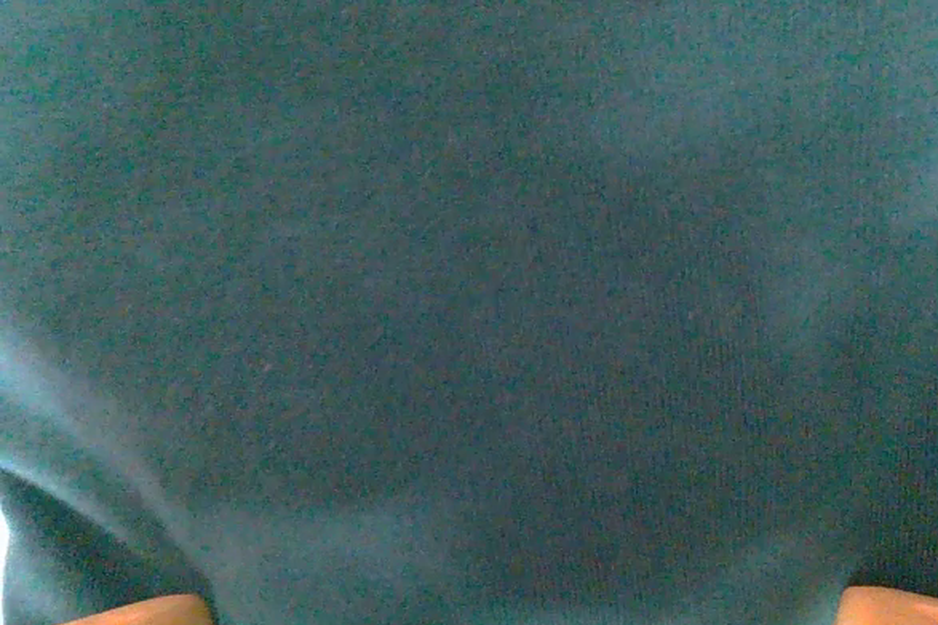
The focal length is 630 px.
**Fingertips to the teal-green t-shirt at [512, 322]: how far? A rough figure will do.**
4 cm.

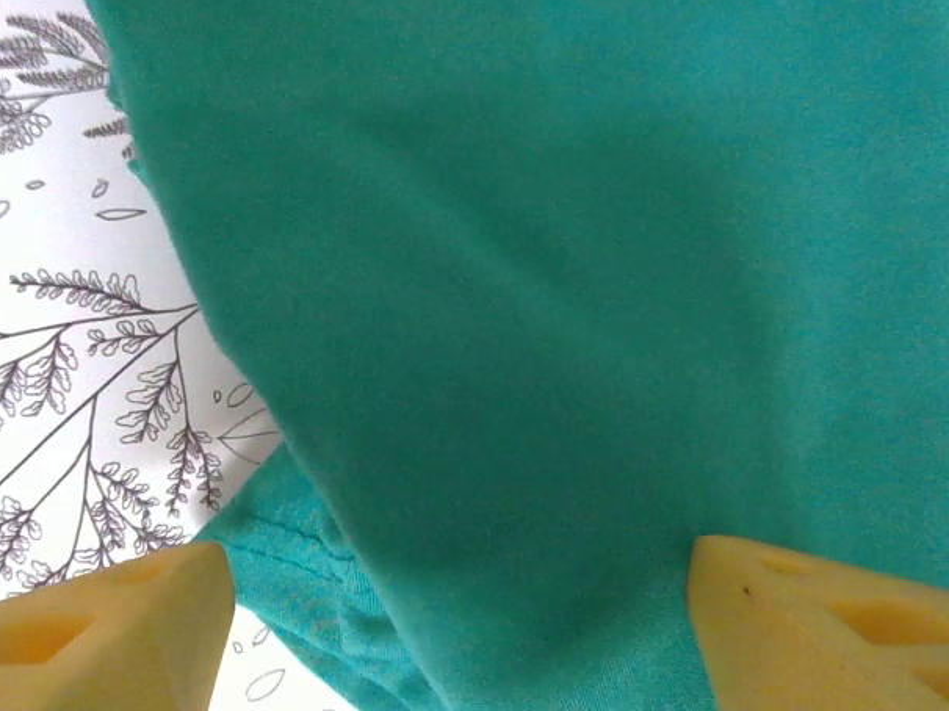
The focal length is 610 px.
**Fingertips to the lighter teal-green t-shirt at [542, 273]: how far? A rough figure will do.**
5 cm.

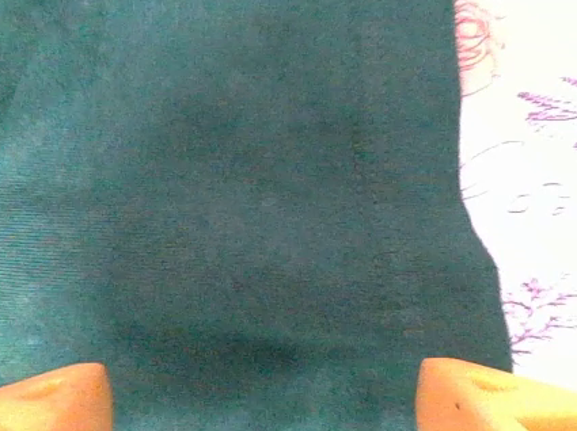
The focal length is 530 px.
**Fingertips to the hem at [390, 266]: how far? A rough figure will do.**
4 cm.

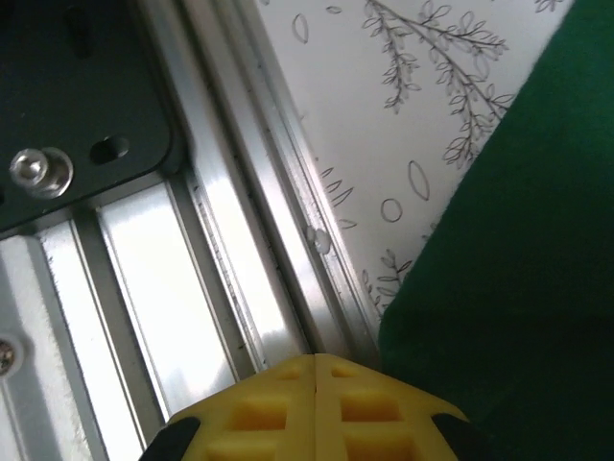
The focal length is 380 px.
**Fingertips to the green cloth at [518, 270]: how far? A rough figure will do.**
6 cm.

